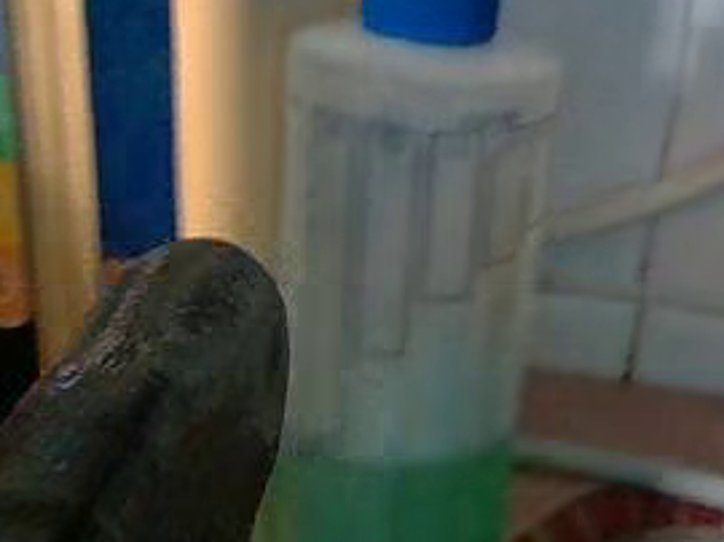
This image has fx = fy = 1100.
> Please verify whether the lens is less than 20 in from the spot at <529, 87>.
Yes
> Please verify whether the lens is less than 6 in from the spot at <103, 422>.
Yes
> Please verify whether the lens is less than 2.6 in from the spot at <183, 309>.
No
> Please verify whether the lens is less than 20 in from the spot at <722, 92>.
Yes
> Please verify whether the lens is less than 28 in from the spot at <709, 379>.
Yes
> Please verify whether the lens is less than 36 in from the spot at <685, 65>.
Yes
